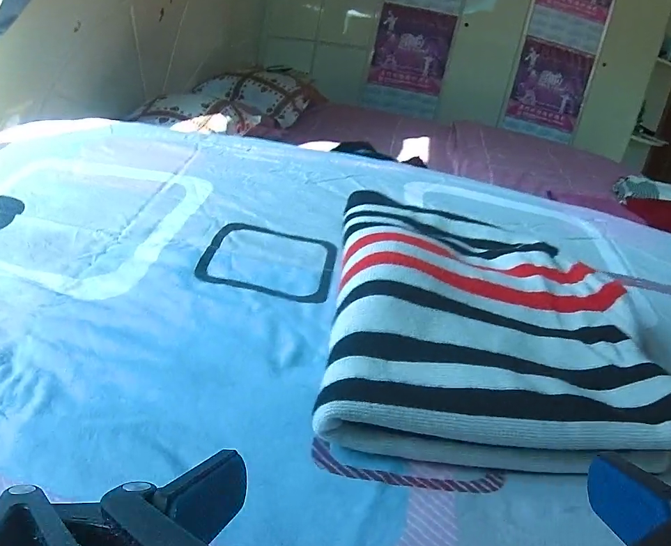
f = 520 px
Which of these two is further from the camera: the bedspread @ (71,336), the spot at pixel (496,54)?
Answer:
spot at pixel (496,54)
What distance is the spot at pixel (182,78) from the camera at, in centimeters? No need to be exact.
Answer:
174
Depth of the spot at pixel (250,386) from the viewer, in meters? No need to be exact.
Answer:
0.30
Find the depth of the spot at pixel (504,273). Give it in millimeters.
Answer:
383
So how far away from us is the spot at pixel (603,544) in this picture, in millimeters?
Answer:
224
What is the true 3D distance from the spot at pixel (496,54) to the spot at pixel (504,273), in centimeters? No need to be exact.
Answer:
248
